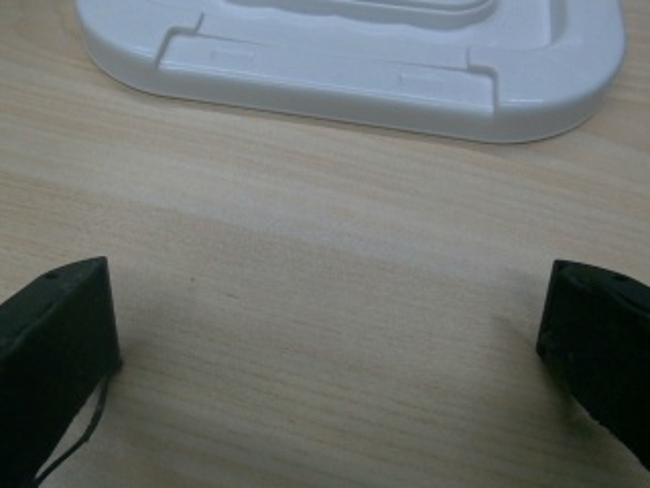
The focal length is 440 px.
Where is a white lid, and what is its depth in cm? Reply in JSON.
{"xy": [346, 51], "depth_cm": 13.3}
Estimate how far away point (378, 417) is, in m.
0.09
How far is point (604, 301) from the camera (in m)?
0.07
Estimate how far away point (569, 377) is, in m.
0.08
